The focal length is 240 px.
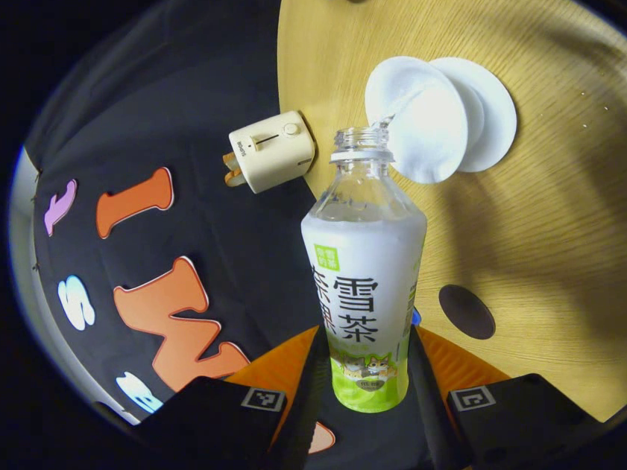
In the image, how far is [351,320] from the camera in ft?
0.337

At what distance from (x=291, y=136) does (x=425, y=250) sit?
0.371 meters

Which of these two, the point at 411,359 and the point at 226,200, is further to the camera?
the point at 226,200

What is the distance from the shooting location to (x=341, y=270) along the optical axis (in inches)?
3.74

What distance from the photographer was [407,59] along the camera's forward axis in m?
0.099

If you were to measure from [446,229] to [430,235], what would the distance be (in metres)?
0.039

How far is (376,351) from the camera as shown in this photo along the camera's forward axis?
0.106m

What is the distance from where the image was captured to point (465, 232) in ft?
0.649

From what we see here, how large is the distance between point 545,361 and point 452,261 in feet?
0.637

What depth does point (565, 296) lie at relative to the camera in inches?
3.96

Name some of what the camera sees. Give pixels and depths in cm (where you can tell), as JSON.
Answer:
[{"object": "clear water bottle", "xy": [363, 279]}, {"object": "open white teacup", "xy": [420, 126]}, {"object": "dark round coaster", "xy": [467, 311], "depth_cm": 25.5}, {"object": "toaster", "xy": [271, 151], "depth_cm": 47.5}]

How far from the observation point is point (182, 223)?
0.626 meters

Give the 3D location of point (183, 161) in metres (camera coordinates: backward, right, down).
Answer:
(-0.695, -0.458, -0.273)

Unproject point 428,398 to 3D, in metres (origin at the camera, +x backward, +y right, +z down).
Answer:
(-0.064, 0.040, 0.074)

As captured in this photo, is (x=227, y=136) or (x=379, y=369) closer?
(x=379, y=369)

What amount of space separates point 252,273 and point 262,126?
0.405 m

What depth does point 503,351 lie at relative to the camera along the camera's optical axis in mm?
206

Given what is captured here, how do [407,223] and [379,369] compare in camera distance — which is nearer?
[407,223]
